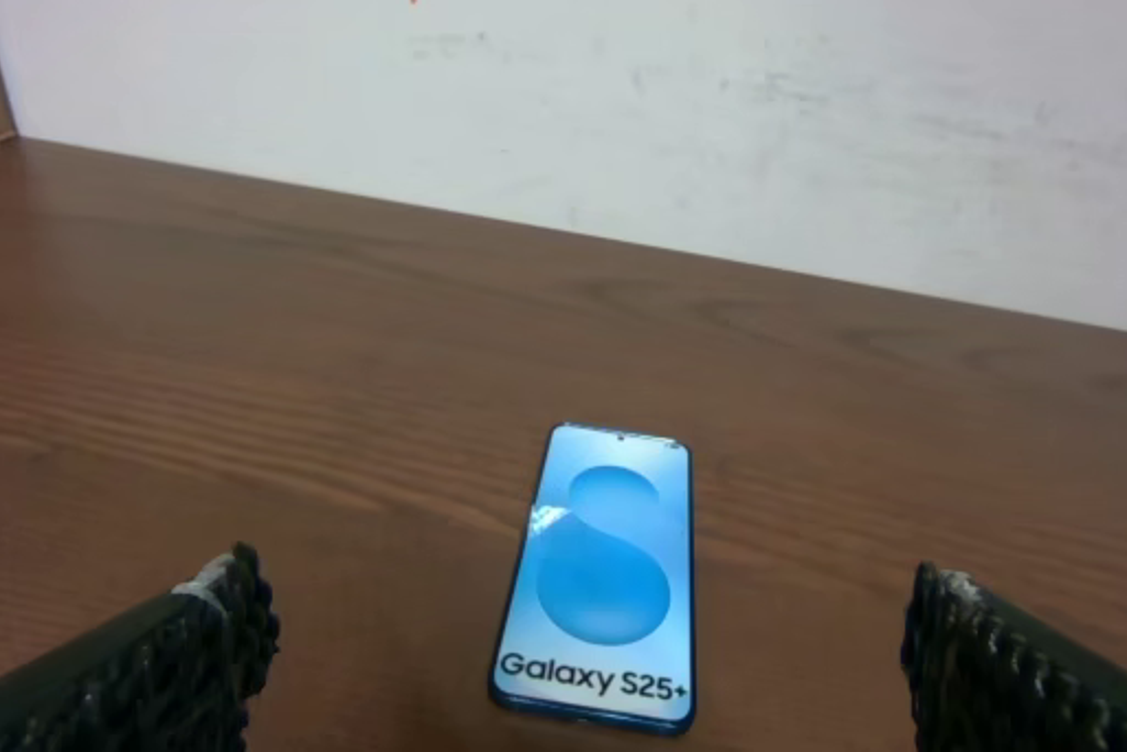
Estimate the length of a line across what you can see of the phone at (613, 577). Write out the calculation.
Real span ≈ 7.3 cm
Opposite edges: (519, 562), (692, 590)
Span in pixels = √((692 - 519)² + (590 - 562)²) = 175 px
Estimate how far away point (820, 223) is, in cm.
58.9
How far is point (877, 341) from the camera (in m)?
0.529
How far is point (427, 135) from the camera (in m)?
0.582
